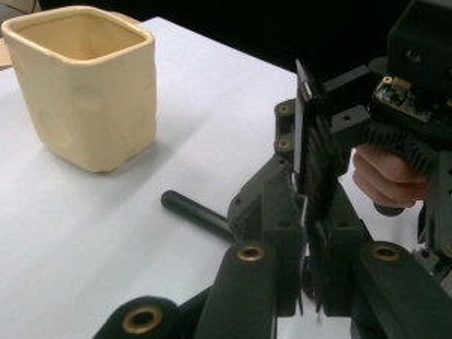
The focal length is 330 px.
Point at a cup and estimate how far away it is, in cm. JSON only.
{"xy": [80, 50], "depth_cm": 28.4}
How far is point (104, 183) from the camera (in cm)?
28.2
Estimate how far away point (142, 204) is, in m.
0.276
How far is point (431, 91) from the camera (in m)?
0.150
